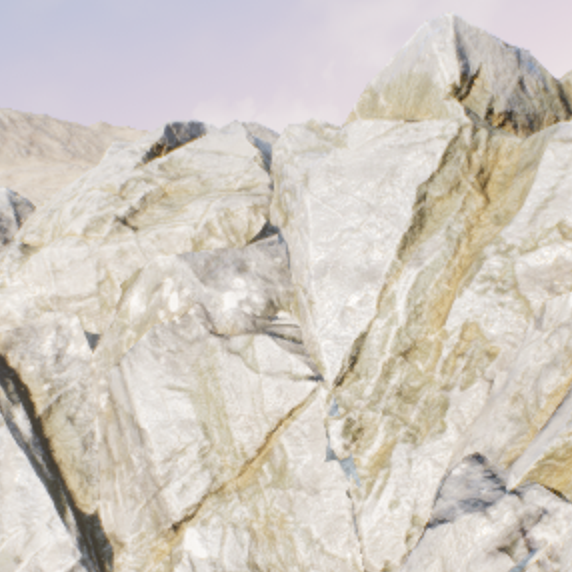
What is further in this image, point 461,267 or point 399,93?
point 399,93

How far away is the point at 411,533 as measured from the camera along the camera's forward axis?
1230 centimetres

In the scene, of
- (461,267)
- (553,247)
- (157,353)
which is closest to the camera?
(553,247)

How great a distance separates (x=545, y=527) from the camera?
8355mm

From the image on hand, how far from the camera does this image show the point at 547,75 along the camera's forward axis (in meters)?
20.1

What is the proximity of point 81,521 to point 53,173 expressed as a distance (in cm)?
6315

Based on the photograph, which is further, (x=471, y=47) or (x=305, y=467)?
(x=471, y=47)

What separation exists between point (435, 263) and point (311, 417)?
4.66 meters

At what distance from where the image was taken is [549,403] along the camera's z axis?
1088 cm

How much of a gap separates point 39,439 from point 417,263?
13.5 m

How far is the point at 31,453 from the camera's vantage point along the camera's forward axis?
2002cm

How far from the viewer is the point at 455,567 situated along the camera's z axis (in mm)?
9364

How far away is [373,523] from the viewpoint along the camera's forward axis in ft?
41.6

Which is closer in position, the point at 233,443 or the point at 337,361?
the point at 337,361

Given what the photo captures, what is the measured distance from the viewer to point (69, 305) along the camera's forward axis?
22649 millimetres

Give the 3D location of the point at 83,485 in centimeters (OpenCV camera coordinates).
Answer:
(-647, 644, 1987)

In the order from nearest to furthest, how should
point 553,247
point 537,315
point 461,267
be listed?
point 537,315 → point 553,247 → point 461,267

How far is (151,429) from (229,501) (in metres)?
3.18

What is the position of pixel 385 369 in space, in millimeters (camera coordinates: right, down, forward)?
(2307, 1988, 14596)

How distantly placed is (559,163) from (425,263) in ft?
12.0

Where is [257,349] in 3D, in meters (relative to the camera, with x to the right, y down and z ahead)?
(-0.71, 1.70, 16.31)

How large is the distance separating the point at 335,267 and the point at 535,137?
5.72 meters

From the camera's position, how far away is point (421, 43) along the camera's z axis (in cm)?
1880
